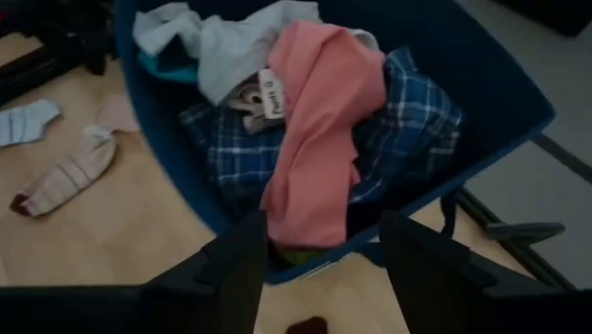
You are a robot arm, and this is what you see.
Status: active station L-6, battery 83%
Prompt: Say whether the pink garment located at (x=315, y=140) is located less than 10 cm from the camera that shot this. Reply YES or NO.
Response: NO

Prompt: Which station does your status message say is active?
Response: The active station is L-6.

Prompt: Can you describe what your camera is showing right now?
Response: I see a dark blue bin holding a jumble of clothes, with socks lying on the light brown floor to the left and dark gripper fingers at the bottom edge.

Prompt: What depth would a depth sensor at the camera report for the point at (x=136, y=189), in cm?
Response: 51.1 cm

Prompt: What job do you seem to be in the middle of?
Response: I seem to be handling laundry, moving clothes into or out of a container.

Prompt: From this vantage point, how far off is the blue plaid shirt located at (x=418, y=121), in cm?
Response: 29.9 cm

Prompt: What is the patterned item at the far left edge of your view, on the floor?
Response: A striped sock

